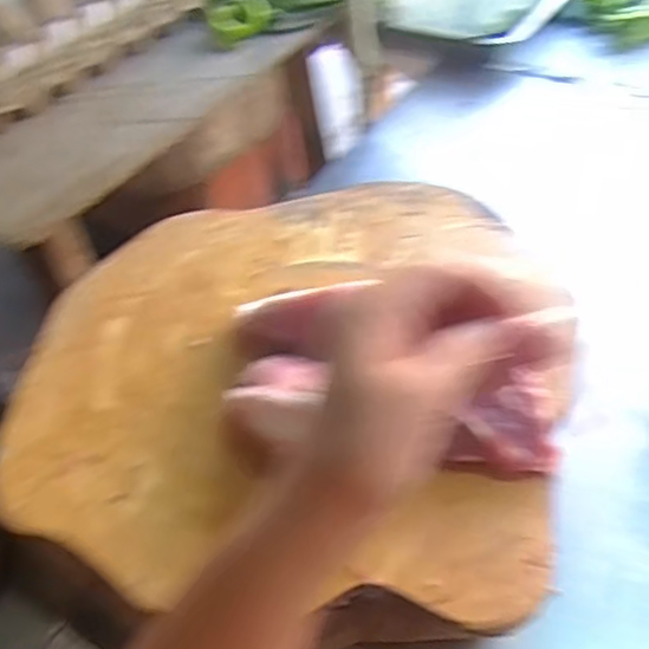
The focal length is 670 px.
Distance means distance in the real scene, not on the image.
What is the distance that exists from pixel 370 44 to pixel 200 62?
0.211 meters

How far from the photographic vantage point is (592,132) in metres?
0.831

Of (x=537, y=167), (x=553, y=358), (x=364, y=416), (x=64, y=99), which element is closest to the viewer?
(x=364, y=416)

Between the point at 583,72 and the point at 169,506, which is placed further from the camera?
the point at 583,72

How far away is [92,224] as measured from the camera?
36.91 inches

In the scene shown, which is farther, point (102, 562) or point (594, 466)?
point (594, 466)

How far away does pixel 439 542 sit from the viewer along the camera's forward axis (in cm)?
39.3

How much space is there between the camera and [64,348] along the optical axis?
515 millimetres

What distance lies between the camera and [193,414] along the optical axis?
46.7 cm

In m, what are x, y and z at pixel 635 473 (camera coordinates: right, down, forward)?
(0.239, 0.114, 0.506)

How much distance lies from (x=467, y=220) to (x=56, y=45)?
42.8cm

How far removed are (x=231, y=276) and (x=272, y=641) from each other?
0.338 m

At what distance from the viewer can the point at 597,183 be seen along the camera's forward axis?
79.8 centimetres

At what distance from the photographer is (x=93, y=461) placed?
449 mm

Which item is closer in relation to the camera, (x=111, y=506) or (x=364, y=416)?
(x=364, y=416)

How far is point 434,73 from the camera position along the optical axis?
90.4 centimetres

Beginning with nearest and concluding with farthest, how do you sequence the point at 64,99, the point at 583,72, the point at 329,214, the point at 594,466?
the point at 594,466
the point at 329,214
the point at 64,99
the point at 583,72

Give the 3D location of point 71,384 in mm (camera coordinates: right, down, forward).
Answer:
(-182, 43, 493)

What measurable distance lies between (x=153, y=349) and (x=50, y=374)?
0.075 metres

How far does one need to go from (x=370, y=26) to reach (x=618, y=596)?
0.646 m

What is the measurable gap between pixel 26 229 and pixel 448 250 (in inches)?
13.78

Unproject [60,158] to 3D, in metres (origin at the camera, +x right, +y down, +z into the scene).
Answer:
(-0.238, -0.150, 0.609)

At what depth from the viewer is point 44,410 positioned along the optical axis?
48.0 cm
